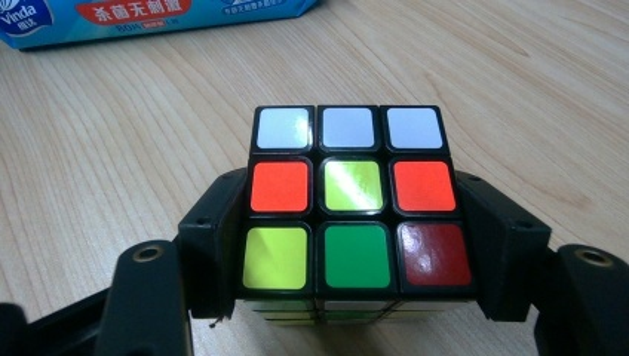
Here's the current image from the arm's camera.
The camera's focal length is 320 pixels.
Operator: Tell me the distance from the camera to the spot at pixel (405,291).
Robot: The camera sees the spot at pixel (405,291) at a depth of 0.064m.
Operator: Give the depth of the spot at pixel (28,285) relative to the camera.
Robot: Along the camera's viewing axis, the spot at pixel (28,285) is 0.128m out.
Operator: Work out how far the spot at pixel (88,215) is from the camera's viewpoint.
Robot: From the viewpoint of this photo, the spot at pixel (88,215) is 0.143m away.
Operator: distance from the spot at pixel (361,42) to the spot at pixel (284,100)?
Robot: The straight-line distance between the spot at pixel (361,42) and the spot at pixel (284,100) is 0.064m.
